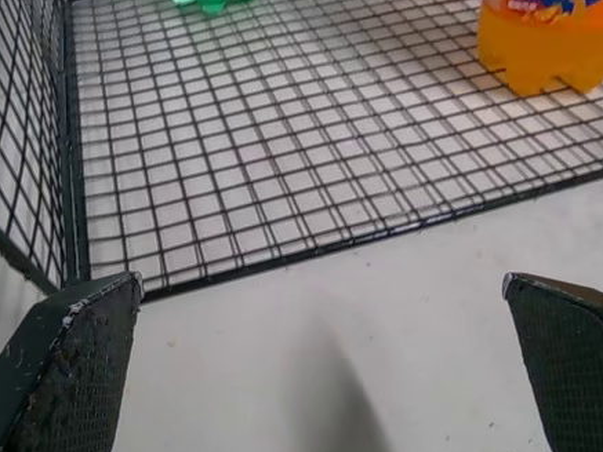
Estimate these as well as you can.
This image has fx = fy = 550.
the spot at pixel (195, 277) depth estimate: 174 mm
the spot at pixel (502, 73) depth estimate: 239 mm
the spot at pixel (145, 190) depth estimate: 208 mm
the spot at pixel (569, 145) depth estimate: 213 mm
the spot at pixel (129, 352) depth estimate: 96 mm
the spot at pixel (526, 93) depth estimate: 235 mm
